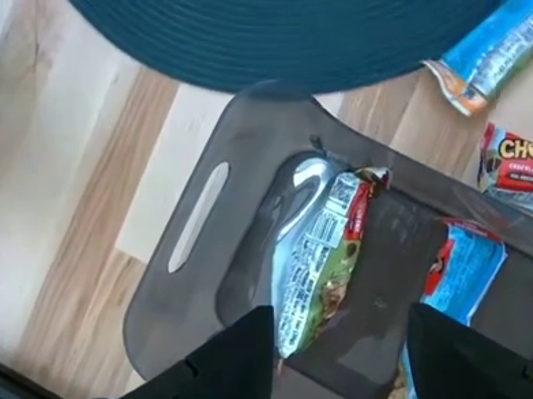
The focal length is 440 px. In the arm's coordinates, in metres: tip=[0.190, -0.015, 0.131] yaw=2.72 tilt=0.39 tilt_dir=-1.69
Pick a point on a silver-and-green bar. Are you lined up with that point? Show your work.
Silver-and-green bar: pixel (321, 252)
Where the gripper would land: (353, 289)
Error right in the image ≈ -0.015 m
Error up in the image ≈ 0.019 m
Image right, in the arm's axes = (cos(yaw), sin(yaw)) = (cos(2.72), sin(2.72)) = (-0.912, 0.409)
Image up, in the arm's axes = (-sin(yaw), cos(yaw)) = (-0.409, -0.912)
Move = error right × image right + error up × image up = -0.015 × (-0.912, 0.409) + 0.019 × (-0.409, -0.912) = (0.006, -0.023) m
Target = tip + move = (0.190, -0.015) + (0.006, -0.023) = (0.196, -0.038) m
Distance to move = √(0.006² + (-0.023)²) = 0.024 m
Lined up (within 0.02 m)? 0.024 ≥ 0.02, so no
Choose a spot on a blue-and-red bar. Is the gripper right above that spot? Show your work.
Blue-and-red bar: pixel (457, 278)
Where the gripper would land: (353, 289)
Error right in the image ≈ 0.050 m
Error up in the image ≈ 0.007 m
Image right, in the arm's axes = (cos(yaw), sin(yaw)) = (cos(2.72), sin(2.72)) = (-0.912, 0.409)
Image up, in the arm's axes = (-sin(yaw), cos(yaw)) = (-0.409, -0.912)
Move = error right × image right + error up × image up = 0.050 × (-0.912, 0.409) + 0.007 × (-0.409, -0.912) = (-0.048, 0.014) m
Target = tip + move = (0.190, -0.015) + (-0.048, 0.014) = (0.142, -0.001) m
Distance to move = √((-0.048)² + 0.014²) = 0.050 m
Lined up (within 0.02 m)? 0.050 ≥ 0.02, so no
